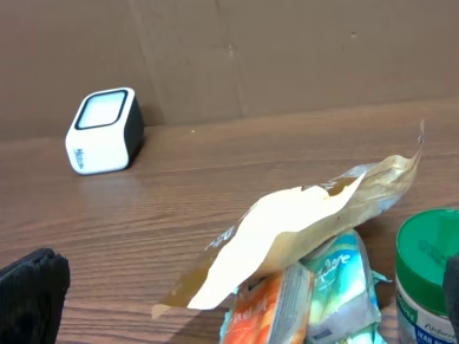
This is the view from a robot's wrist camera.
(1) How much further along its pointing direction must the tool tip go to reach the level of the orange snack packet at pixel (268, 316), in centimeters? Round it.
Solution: 8 centimeters
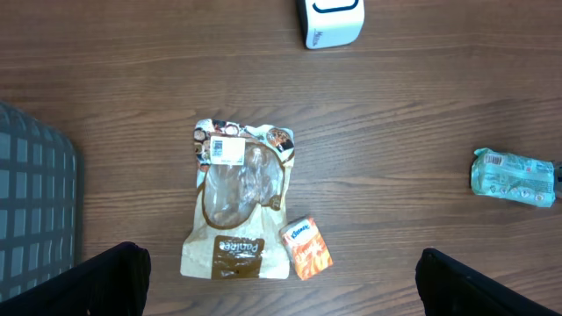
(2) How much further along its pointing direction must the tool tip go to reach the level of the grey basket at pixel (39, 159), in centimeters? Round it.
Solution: 21 centimeters
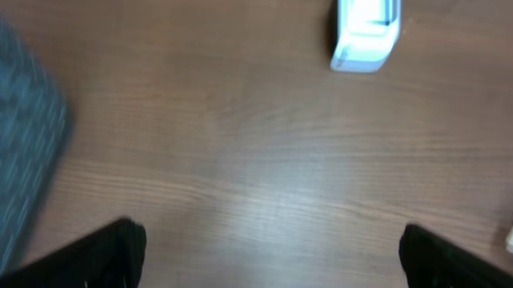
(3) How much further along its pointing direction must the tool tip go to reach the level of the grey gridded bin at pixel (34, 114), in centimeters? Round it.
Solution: 18 centimeters
